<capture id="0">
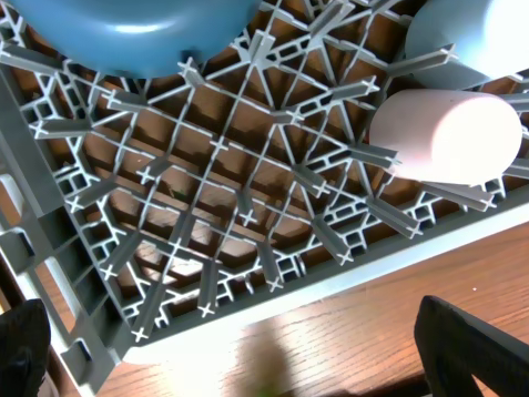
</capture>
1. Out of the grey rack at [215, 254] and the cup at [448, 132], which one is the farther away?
grey rack
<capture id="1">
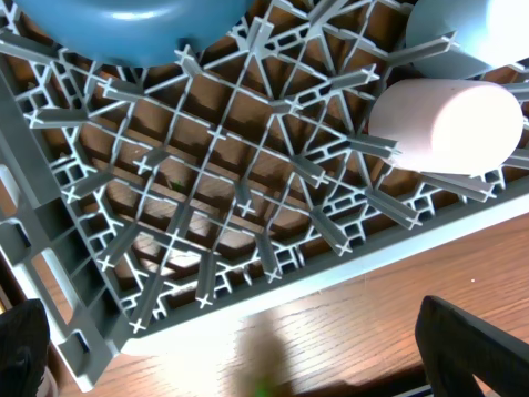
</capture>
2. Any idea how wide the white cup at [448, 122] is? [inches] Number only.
2.4
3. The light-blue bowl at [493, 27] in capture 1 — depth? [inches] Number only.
8.3
